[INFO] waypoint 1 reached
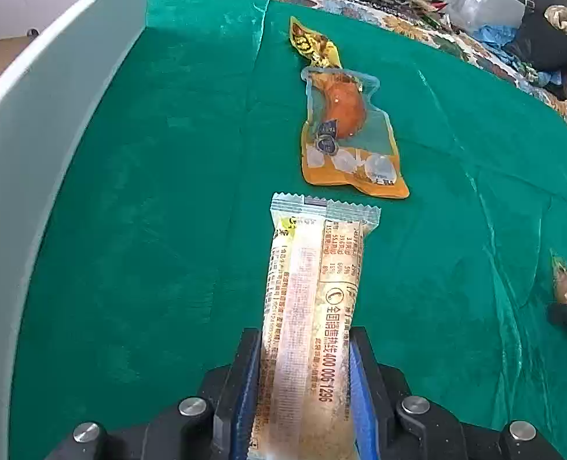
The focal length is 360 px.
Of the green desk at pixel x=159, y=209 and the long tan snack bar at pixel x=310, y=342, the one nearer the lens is the long tan snack bar.
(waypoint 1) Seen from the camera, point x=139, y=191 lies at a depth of 23.2 cm.
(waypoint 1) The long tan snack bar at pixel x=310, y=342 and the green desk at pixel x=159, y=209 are 15.5 cm apart.
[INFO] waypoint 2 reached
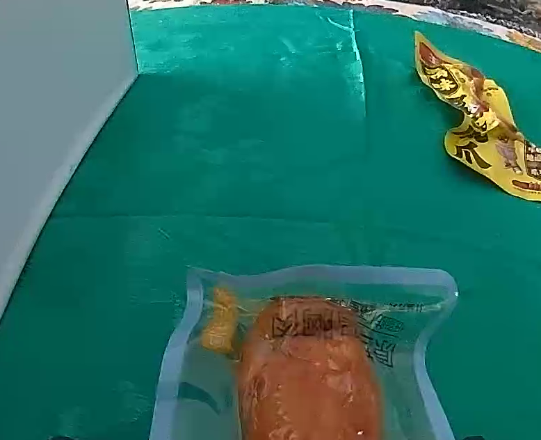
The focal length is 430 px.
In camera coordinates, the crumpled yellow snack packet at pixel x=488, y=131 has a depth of 20.9 cm.
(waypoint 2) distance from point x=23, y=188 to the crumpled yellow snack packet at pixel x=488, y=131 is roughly 22.4 cm
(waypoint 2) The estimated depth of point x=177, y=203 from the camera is 17.1 cm.
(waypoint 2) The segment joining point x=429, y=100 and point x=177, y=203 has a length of 16.9 cm.
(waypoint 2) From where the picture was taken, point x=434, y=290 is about 13.6 cm away.
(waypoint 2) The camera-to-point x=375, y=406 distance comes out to 9.4 cm.
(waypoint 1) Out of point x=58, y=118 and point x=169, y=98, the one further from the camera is point x=169, y=98.
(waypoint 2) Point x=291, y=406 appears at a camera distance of 9.2 cm.
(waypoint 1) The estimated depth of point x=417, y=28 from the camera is 86.5 cm.
